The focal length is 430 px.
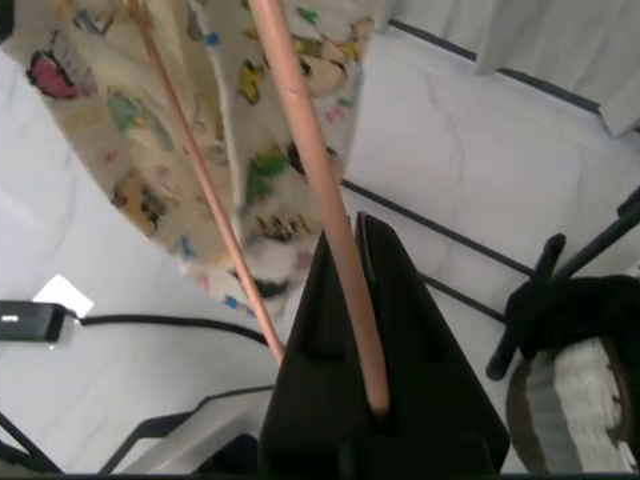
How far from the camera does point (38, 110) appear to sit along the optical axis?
4.575 ft

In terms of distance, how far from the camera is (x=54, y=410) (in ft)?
3.319

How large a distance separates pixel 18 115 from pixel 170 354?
0.985m

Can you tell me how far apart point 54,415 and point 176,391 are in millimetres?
297

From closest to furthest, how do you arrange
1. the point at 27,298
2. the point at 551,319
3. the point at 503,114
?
the point at 551,319
the point at 27,298
the point at 503,114

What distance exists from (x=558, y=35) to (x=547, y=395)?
0.980 m

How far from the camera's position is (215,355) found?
3.412 feet

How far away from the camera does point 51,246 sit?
3.893 feet

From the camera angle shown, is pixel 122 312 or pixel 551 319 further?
pixel 122 312

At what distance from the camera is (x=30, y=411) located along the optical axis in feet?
3.325

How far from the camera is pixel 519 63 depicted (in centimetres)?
127.9

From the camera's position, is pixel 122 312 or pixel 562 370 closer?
pixel 562 370

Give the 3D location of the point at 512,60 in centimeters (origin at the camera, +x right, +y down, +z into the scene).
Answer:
(57.3, -53.4, 128.2)

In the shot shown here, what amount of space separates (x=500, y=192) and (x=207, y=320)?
84.5 cm

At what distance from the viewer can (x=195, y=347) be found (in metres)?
1.050

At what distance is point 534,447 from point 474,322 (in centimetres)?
29.9

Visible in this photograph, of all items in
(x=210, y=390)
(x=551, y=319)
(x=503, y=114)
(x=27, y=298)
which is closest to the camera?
(x=551, y=319)

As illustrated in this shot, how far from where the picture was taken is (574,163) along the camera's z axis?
1192 mm

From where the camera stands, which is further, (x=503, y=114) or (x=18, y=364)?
(x=503, y=114)

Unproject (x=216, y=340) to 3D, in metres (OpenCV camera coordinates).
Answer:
(-0.253, 0.246, 1.054)

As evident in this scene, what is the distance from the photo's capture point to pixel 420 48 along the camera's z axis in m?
1.395

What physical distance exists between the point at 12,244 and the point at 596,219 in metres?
1.586

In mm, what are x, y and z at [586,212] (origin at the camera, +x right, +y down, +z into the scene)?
(700, -72, 1133)
